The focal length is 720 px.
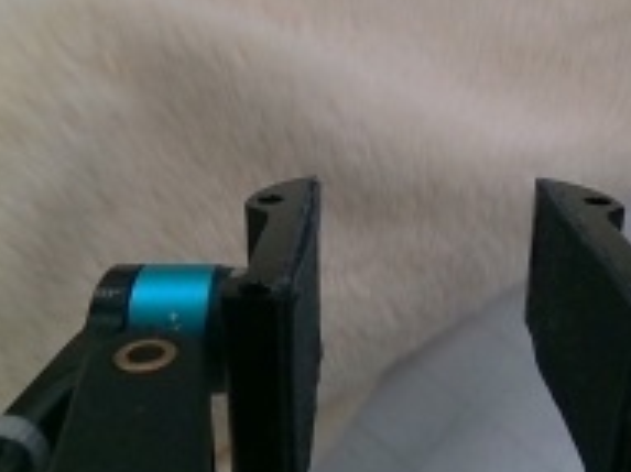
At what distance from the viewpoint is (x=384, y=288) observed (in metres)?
0.17

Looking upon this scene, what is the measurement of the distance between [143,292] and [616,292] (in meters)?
0.05

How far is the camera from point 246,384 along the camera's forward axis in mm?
78

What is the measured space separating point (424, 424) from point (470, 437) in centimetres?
1.1

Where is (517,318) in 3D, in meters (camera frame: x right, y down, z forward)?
(0.050, 0.020, 0.176)

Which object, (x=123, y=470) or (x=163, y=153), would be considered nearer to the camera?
(x=123, y=470)

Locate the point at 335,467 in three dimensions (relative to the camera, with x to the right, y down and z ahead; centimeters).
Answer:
(0.4, 4.9, 15.5)

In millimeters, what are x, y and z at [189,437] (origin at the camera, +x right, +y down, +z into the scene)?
(-10, 17, 62)

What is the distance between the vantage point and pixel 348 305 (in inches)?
6.49

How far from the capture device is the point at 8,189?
0.586 ft

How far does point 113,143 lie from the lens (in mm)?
181

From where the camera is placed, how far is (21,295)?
0.17 m

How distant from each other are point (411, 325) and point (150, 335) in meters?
0.10

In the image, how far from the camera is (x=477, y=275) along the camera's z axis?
170 mm

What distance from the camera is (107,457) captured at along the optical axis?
6.0cm

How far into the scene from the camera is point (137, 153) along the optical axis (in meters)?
0.18

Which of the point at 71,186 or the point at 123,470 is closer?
the point at 123,470

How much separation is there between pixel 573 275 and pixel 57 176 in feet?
0.44

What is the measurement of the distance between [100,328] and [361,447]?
90 millimetres
